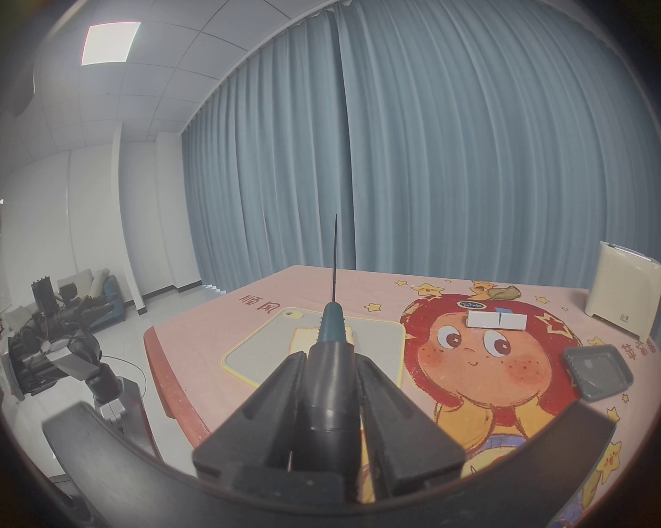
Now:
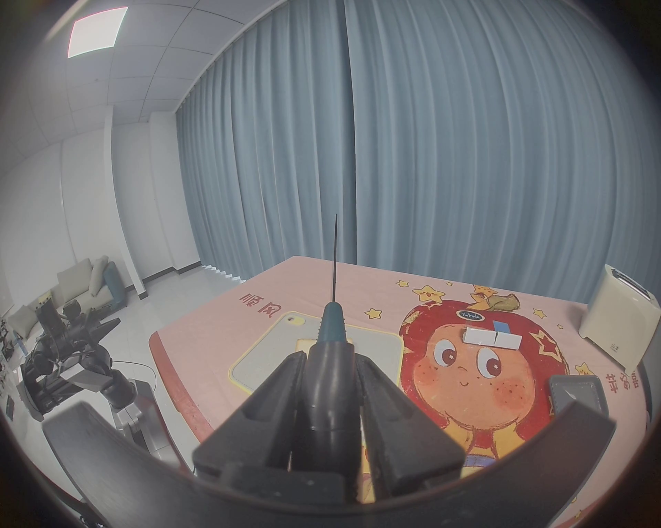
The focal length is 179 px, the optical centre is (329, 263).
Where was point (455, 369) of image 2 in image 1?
[462, 351]
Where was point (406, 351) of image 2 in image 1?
[408, 337]
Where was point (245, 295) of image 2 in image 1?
[245, 297]
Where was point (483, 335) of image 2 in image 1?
[486, 319]
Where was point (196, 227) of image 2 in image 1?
[198, 246]
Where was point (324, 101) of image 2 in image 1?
[322, 123]
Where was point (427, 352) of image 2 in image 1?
[430, 337]
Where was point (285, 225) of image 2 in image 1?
[285, 242]
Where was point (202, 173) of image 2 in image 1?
[206, 193]
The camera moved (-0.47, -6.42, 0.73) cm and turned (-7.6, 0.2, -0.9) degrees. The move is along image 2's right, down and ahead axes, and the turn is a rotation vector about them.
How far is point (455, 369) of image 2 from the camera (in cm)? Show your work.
Match in image 1: (462, 351)
Lens distortion: too large to triangulate
Estimated depth: about 22.1 cm
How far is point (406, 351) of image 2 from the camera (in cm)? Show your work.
Match in image 1: (408, 337)
Lens distortion: too large to triangulate
Estimated depth: about 27.4 cm
